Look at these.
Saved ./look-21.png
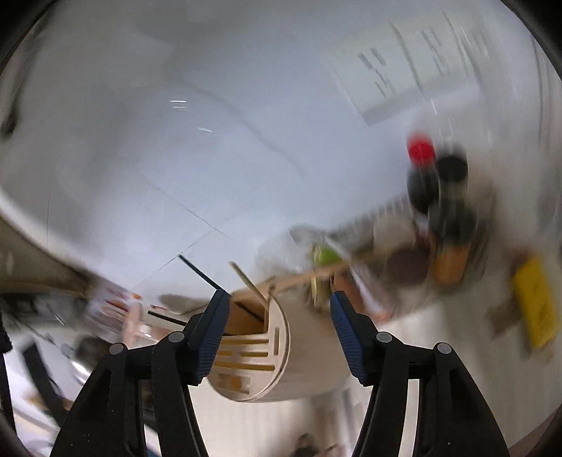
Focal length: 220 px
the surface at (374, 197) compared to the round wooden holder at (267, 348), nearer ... round wooden holder at (267, 348)
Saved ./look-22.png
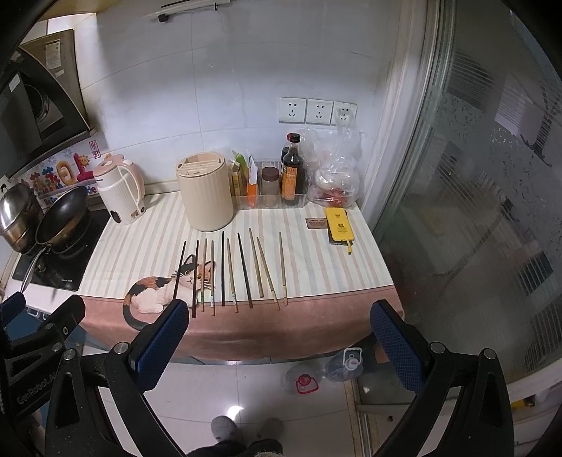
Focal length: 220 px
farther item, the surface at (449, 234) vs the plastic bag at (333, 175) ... plastic bag at (333, 175)
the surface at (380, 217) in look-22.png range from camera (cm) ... 71.2
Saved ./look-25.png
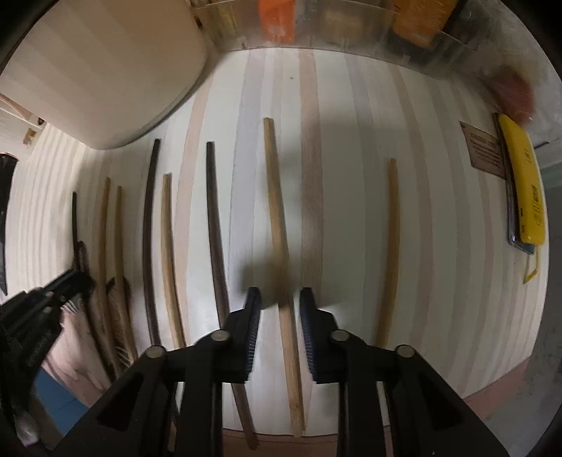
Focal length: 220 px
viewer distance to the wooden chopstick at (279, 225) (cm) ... 12.8
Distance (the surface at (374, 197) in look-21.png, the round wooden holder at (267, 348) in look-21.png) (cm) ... 25.3
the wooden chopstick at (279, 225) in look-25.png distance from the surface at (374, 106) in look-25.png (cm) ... 11.4
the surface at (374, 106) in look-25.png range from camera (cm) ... 12.7
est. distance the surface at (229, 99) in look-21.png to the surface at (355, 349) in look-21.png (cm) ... 23.0
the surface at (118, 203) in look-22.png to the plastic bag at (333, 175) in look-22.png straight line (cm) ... 67.3
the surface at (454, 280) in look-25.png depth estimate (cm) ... 11.9
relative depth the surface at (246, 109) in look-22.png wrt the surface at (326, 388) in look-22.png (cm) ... -33.8
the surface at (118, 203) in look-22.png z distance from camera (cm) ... 53.6
